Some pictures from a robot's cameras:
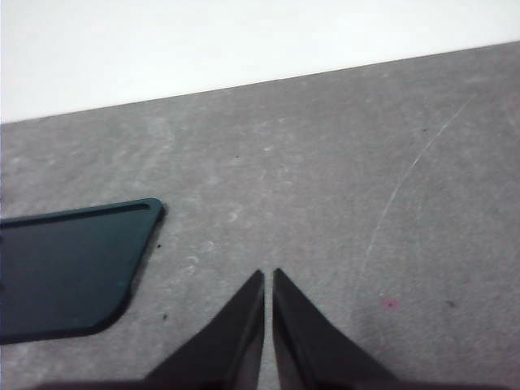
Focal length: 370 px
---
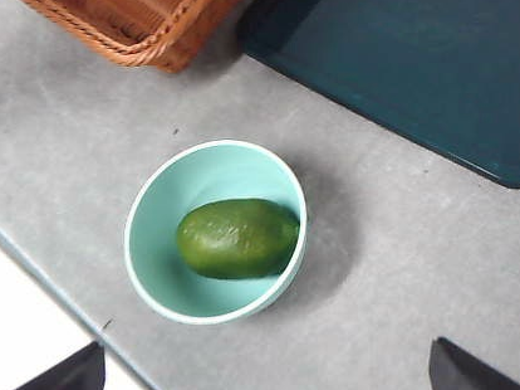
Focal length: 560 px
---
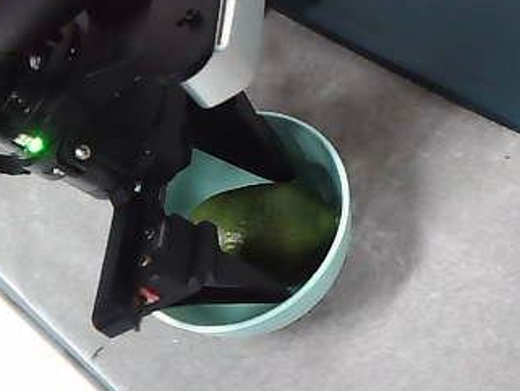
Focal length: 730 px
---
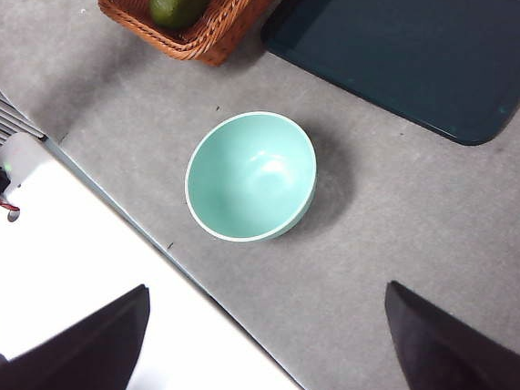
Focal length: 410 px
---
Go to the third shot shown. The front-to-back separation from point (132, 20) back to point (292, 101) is 7.1 inches.
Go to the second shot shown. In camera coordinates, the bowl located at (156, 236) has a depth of 14.9 inches.
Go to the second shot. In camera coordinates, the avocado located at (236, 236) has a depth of 13.6 inches.
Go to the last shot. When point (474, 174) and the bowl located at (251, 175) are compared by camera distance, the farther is the bowl located at (251, 175).
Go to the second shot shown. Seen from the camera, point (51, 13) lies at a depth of 18.0 inches.
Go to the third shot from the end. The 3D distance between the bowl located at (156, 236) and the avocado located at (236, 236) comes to 2.5 inches.
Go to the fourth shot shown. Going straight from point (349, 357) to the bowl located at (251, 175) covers 7.3 inches.
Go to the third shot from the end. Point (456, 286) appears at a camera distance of 13.6 inches.
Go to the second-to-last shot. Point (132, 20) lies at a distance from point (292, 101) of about 7.5 inches.
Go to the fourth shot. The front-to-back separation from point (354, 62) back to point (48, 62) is 6.7 inches.
